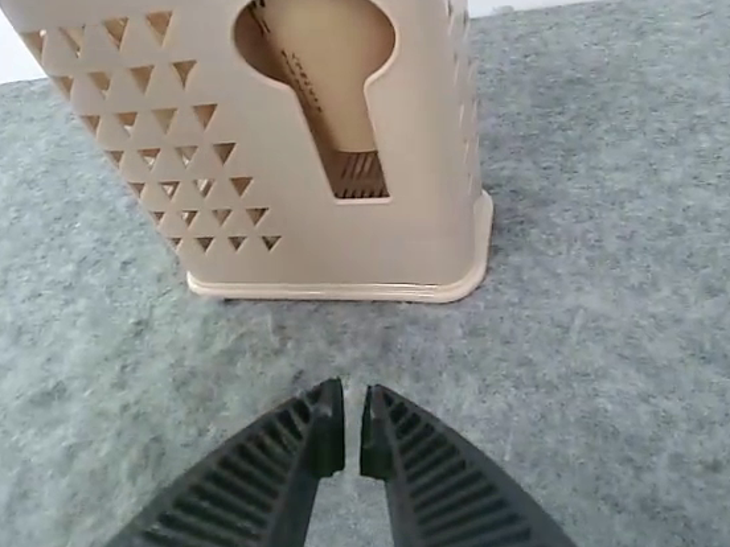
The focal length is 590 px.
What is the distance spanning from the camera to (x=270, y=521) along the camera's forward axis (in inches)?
3.43

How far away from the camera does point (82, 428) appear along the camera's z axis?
0.823ft

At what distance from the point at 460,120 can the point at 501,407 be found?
0.347 ft

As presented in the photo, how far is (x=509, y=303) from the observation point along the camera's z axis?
9.59 inches

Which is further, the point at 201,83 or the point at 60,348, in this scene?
the point at 60,348

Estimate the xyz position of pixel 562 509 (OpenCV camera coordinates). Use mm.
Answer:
(63, 75, 188)

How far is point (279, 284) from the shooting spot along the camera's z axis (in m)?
0.27

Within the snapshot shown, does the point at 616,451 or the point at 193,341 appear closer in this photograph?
the point at 616,451

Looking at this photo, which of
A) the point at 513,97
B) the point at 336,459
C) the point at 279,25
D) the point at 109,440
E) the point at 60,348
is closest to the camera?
the point at 336,459

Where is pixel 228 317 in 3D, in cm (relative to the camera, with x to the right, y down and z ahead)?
(-6.2, 2.0, 27.4)

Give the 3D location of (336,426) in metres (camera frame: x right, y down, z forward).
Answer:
(-0.006, 0.031, 0.119)

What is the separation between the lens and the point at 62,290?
1.021 feet

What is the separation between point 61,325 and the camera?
0.29m

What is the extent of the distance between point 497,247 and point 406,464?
17.8 cm

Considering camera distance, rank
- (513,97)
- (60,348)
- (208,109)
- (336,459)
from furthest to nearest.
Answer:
(513,97) → (60,348) → (208,109) → (336,459)

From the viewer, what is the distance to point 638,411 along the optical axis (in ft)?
0.66

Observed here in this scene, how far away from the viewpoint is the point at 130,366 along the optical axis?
0.27 m

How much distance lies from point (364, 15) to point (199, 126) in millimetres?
78

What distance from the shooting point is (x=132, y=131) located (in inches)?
8.99

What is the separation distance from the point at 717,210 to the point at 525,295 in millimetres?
91

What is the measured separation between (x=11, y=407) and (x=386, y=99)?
0.21 meters

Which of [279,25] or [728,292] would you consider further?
[728,292]

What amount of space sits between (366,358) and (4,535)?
0.15m
